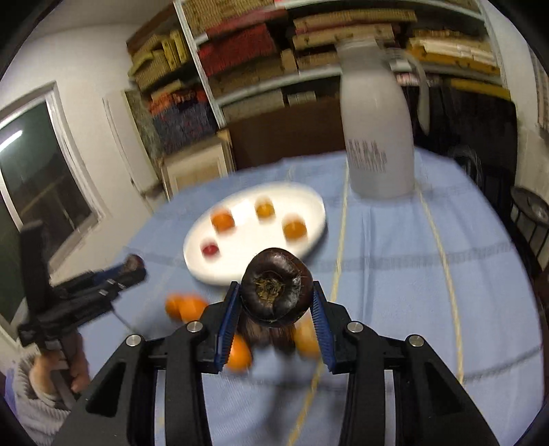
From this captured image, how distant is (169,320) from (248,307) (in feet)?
0.802

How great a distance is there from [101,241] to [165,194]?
25.65 inches

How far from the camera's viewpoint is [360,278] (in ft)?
0.823

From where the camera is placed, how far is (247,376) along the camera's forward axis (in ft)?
0.625

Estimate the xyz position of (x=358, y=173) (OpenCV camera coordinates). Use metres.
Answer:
(0.155, -0.113, 0.366)

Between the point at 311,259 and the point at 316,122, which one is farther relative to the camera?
the point at 316,122

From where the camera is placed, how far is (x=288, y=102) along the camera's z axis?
1053 millimetres

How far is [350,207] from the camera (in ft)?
1.238

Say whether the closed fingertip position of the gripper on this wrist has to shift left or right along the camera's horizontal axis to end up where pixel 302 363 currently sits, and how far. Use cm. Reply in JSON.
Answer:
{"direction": "right", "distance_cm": 2.7}

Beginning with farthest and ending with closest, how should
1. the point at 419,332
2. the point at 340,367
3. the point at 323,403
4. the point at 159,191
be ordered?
1. the point at 159,191
2. the point at 419,332
3. the point at 323,403
4. the point at 340,367

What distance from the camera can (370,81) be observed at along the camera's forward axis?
246 mm

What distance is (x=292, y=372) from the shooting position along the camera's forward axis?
183 millimetres

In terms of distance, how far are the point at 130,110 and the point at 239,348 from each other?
173.0 centimetres

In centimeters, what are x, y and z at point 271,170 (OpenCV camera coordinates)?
(-1.5, -19.6, 63.5)

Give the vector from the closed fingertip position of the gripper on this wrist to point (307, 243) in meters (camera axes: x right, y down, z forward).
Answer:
(0.040, -0.024, 0.150)

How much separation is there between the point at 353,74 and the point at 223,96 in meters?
1.067

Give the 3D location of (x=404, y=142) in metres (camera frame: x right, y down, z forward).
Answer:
(0.220, -0.156, 0.288)

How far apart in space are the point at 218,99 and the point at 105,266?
1307mm

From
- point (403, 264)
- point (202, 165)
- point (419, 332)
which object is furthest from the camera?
point (202, 165)

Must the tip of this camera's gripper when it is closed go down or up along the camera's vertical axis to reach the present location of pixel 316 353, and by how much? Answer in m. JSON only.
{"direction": "down", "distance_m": 0.080}

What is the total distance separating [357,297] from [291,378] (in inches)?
4.71

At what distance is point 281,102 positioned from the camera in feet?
3.427

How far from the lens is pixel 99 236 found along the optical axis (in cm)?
102.8

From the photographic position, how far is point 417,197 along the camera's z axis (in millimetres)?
336

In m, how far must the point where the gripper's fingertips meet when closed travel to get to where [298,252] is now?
0.145

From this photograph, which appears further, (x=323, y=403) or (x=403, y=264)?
(x=403, y=264)

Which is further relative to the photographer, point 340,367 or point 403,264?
point 403,264
